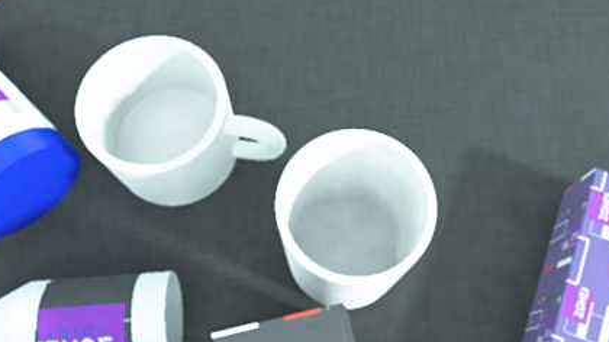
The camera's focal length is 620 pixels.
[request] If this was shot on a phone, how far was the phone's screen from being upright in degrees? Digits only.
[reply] 72
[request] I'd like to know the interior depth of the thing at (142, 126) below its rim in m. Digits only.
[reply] 0.053
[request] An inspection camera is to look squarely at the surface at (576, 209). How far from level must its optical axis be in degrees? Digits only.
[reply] 0
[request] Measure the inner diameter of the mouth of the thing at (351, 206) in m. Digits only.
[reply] 0.059
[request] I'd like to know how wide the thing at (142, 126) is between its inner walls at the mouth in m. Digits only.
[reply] 0.066
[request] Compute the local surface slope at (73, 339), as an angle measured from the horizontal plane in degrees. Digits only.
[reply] 24
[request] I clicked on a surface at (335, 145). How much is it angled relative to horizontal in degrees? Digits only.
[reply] 89
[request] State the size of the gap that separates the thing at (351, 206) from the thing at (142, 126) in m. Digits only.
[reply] 0.027
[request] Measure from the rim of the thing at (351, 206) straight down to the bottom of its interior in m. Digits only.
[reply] 0.100
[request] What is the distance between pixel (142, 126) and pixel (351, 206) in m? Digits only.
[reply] 0.130
